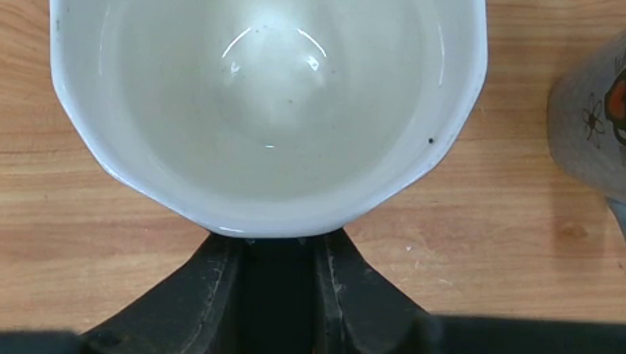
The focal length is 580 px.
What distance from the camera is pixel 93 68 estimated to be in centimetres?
10.9

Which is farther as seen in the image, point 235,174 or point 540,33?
point 540,33

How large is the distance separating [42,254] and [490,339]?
212 millimetres

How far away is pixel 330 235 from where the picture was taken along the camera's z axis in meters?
0.123

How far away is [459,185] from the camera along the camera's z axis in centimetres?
22.4

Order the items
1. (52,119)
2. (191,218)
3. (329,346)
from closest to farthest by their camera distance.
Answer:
(329,346) → (191,218) → (52,119)

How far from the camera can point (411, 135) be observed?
114 mm

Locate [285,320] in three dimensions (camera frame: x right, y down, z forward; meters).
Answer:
(-0.006, 0.029, 0.119)

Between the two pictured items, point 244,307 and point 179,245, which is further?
point 179,245

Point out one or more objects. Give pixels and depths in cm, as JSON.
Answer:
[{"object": "dark green mug", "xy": [267, 42], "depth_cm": 13.4}]

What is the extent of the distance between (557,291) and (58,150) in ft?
0.646

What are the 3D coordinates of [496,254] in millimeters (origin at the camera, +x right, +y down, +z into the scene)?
(69, 29, 225)

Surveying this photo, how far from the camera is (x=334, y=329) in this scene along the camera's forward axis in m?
0.079

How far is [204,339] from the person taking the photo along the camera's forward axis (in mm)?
73

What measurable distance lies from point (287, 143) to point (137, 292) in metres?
0.115

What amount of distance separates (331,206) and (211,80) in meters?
0.045

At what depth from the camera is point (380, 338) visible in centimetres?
7.4

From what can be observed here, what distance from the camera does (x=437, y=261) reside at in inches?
8.81
